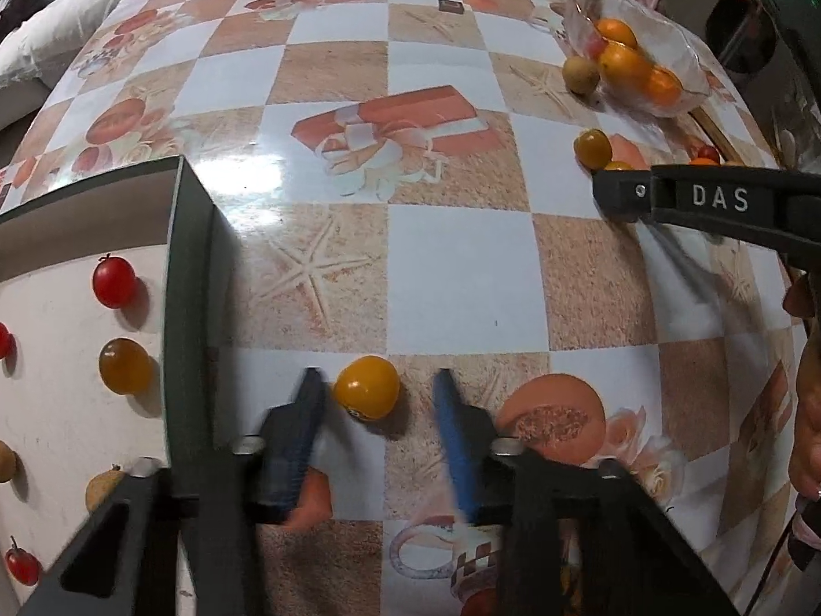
Measure the width of the yellow cherry tomato from the image. I need it in cm. Leave out the unit.
2.1

Say how far the shallow box at (183, 261) is from the yellow cherry tomato at (367, 387). I need it in cm. Leave out the unit.
7.9

